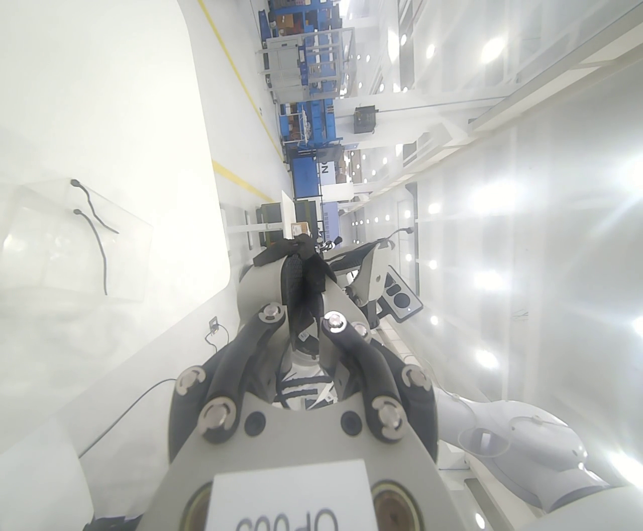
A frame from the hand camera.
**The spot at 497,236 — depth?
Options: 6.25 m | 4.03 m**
4.03 m

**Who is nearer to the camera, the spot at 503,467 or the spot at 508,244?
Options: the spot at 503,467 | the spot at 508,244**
the spot at 503,467

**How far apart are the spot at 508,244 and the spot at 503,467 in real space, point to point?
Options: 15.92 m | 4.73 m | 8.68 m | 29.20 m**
4.73 m

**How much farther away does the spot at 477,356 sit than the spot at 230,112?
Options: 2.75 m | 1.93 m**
1.93 m

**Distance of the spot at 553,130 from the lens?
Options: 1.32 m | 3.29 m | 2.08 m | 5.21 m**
3.29 m

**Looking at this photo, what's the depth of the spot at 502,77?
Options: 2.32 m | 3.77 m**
3.77 m

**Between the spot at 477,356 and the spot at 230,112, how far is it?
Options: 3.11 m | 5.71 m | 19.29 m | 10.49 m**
5.71 m

